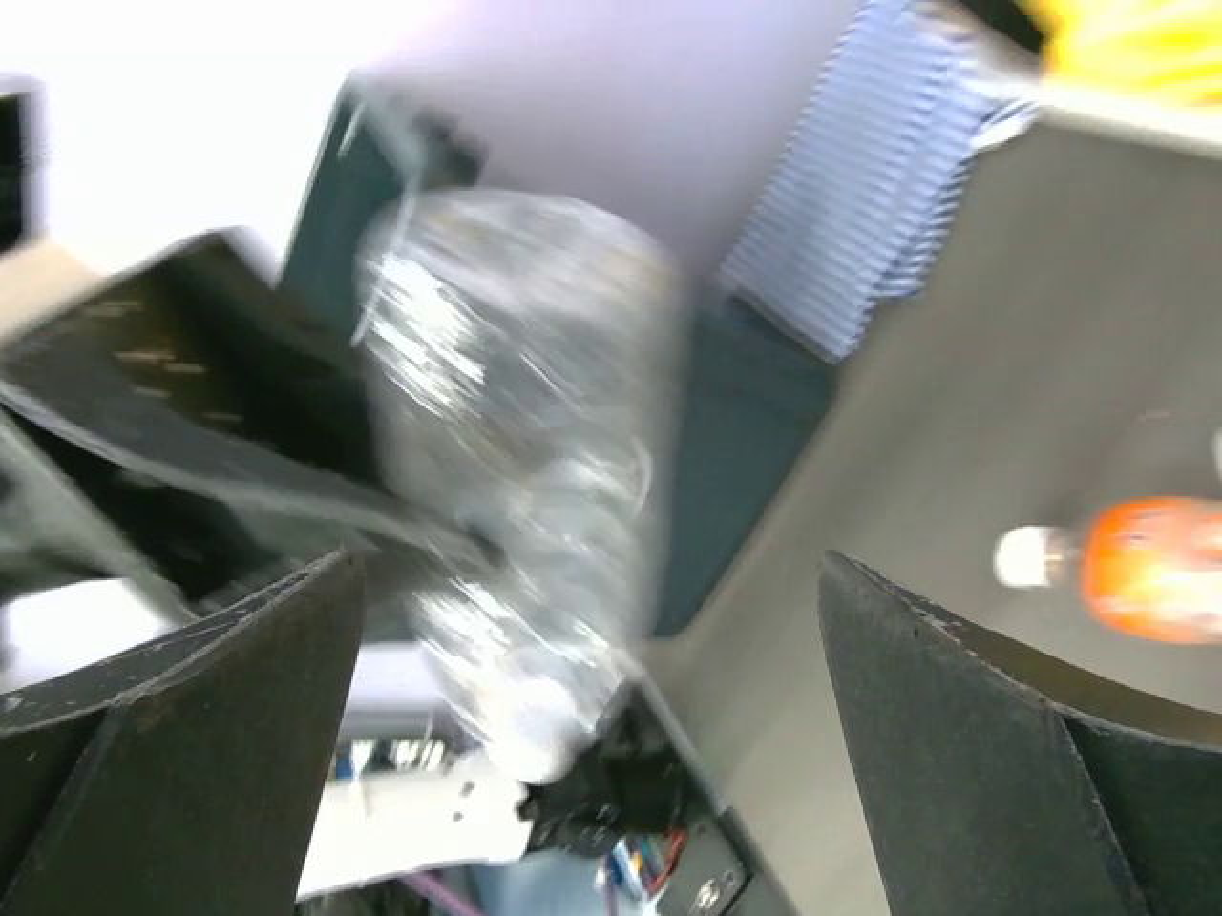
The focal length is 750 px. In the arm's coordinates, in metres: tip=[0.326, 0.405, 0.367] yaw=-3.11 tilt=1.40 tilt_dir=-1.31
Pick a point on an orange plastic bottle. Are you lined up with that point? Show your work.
Orange plastic bottle: pixel (1142, 563)
Where the gripper would land if lowered straight down: (1193, 694)
Offset right in the image ≈ 0.015 m (measured in the arm's xy plane; from this camera angle, the point appears left of the landing spot)
Offset up in the image ≈ 0.048 m
Image right, in the arm's axes = (cos(yaw), sin(yaw)) = (cos(-3.11), sin(-3.11)) = (-1.000, -0.032)
Image up, in the arm's axes = (-sin(yaw), cos(yaw)) = (0.032, -1.000)
Move = offset right × image right + offset up × image up = 0.015 × (-1.000, -0.032) + 0.048 × (0.032, -1.000) = (-0.013, -0.048) m
Target = tip + move = (0.326, 0.405) + (-0.013, -0.048) = (0.313, 0.357) m
Distance to move = √((-0.013)² + (-0.048)²) = 0.050 m
Lined up (within 0.02 m)? 0.050 ≥ 0.02, so no
